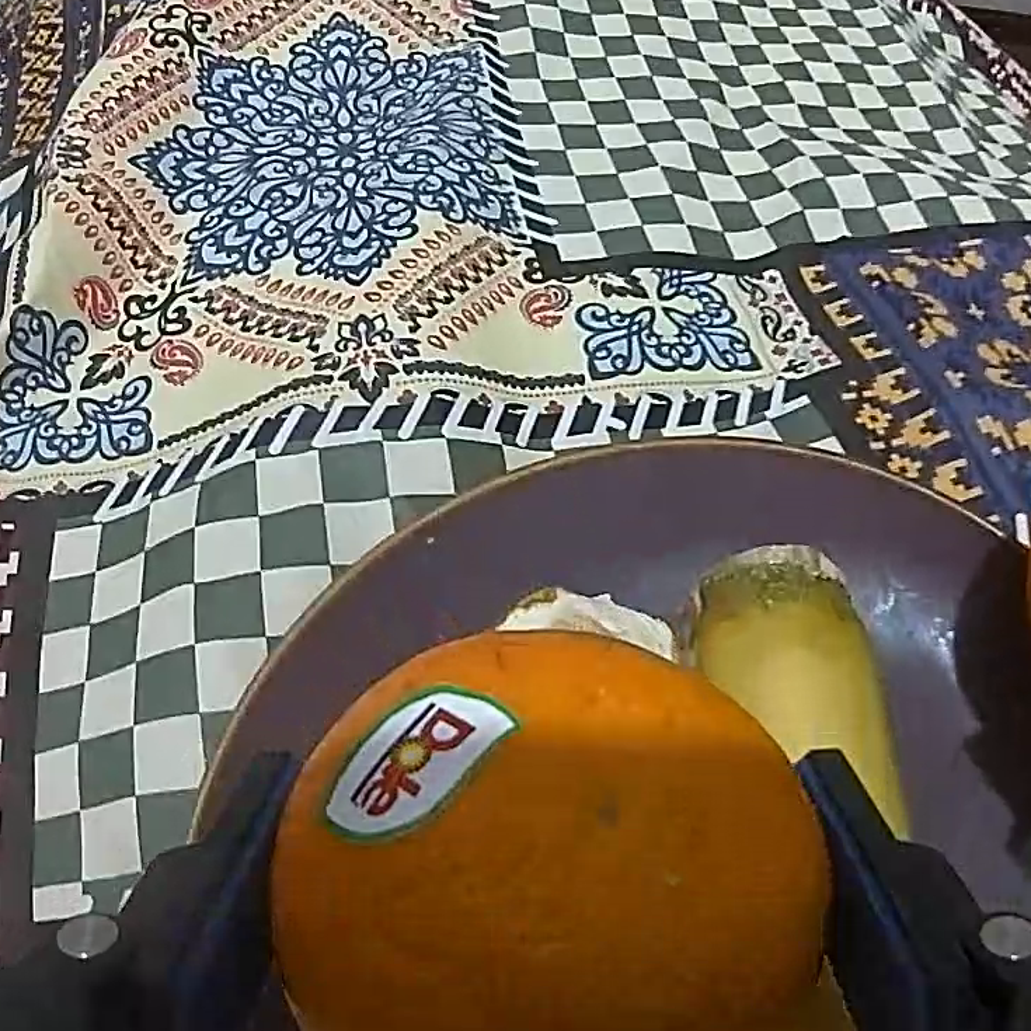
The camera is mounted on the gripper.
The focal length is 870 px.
Tell me the actual length of the Dole sticker at column 424, row 765. 0.020 meters.
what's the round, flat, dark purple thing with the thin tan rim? a plate
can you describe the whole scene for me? a gripper has its two dark jaws around an orange fruit with a dole sticker, at a dark purple plate. a yellow banana-like item and something whitish are on the plate too. underneath is a patterned cloth with green and white checks, a blue star-like medallion and some navy and gold sections.
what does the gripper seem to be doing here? gripping a round fruit over a plate
